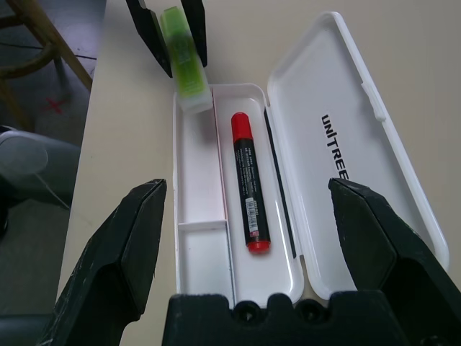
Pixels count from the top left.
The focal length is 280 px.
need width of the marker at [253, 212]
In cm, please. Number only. 1.6
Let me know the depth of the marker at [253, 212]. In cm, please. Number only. 21.0
